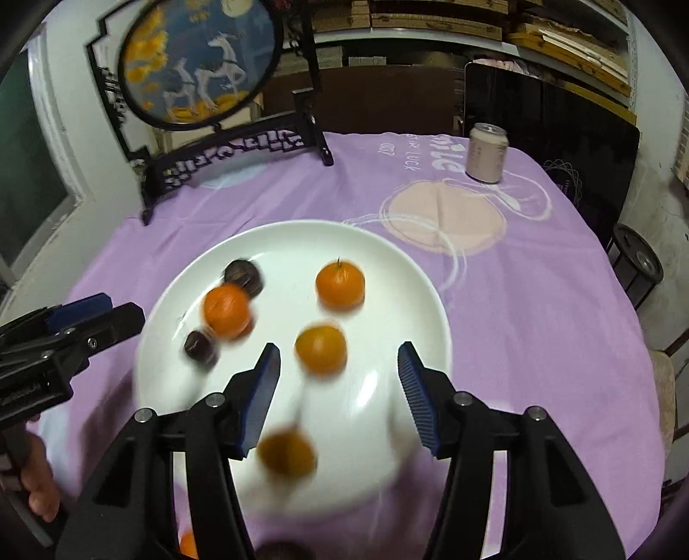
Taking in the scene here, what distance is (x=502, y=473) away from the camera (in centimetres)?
12.0

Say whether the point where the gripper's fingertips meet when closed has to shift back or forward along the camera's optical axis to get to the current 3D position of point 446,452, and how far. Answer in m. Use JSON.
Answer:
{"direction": "back", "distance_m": 0.068}

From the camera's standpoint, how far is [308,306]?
230 millimetres

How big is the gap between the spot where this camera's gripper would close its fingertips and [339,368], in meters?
0.067

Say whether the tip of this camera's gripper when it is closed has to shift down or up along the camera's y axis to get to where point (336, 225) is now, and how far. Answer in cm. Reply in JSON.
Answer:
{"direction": "up", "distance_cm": 9.1}

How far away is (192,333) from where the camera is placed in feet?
0.616

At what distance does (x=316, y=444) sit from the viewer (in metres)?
0.153

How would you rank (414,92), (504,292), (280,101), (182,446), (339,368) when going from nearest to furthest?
(182,446)
(339,368)
(504,292)
(414,92)
(280,101)

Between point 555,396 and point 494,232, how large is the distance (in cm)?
19.6

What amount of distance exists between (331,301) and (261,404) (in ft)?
0.418

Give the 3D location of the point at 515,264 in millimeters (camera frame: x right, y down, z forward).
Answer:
(185, -18, 238)

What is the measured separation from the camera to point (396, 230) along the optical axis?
0.295 meters

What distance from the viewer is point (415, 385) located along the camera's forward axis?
9.2 cm

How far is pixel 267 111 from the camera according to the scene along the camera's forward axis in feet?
3.238

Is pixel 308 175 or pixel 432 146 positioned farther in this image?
pixel 432 146

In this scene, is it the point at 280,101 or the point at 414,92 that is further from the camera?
the point at 280,101

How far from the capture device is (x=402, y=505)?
12.2 centimetres

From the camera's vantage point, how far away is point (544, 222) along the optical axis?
0.905 feet

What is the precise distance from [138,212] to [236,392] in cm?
57.8

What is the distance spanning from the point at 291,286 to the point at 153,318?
14.0 cm

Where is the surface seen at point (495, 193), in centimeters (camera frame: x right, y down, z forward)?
(22.9, -13.0, 33.0)

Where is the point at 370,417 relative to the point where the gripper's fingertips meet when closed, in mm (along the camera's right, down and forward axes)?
(18, 55, 33)

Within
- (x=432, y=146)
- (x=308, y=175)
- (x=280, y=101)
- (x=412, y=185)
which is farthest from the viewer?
(x=280, y=101)

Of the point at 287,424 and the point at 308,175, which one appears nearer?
the point at 287,424

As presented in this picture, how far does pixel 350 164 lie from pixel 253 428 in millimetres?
434

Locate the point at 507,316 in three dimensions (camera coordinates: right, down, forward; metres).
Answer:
(0.147, 0.031, 0.201)

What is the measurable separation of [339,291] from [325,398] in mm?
81
